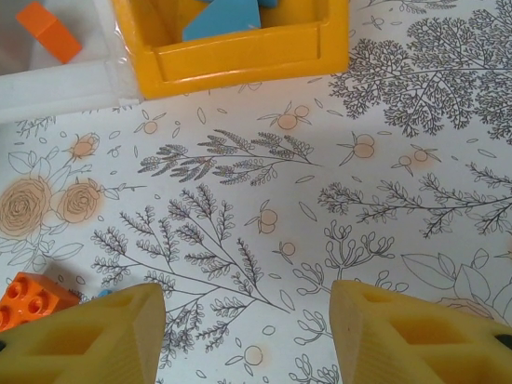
[request] Left or right: which lateral move takes the gripper toward the white bin at [35, 91]?
[reply] Left
[request] From the viewpoint of the camera, is the yellow bin at [240, 54] to the right or left of the white bin at [35, 91]?
[reply] Right
[request] Say the robot moves its gripper 8cm forward in the direction it's pointing. Would the fingertips end up past where they'd be level with the yellow bin at [240, 54]? (yes/no)
[reply] No
[request] Does a 10cm forward stroke of the gripper leave the fingertips short of the white bin at [35, 91]? (yes/no)
[reply] Yes
